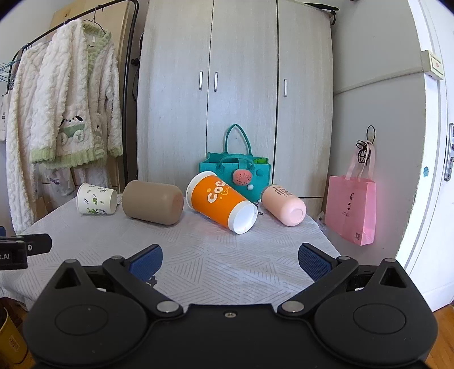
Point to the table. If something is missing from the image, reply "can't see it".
(198, 267)
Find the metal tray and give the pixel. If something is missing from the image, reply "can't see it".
can't see it
